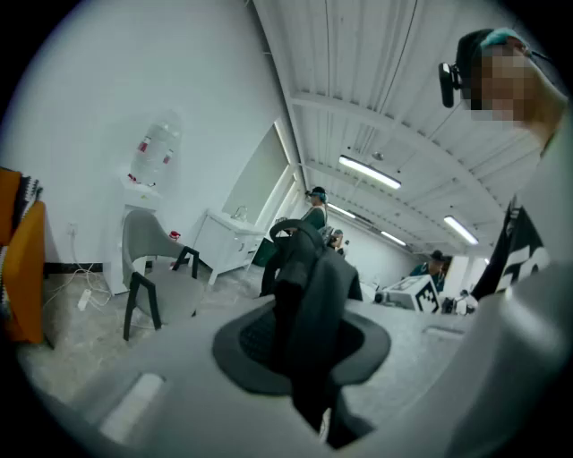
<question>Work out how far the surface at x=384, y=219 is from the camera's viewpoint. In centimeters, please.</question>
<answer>484.3</answer>
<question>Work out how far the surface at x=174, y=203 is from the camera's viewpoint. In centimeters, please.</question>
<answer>115.2</answer>
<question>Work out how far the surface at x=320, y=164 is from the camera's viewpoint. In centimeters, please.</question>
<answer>364.4</answer>
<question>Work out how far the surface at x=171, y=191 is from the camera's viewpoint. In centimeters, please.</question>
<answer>107.0</answer>
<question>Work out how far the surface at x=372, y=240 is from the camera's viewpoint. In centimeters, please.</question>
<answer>556.0</answer>
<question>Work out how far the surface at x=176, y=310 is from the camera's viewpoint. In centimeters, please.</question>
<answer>53.7</answer>
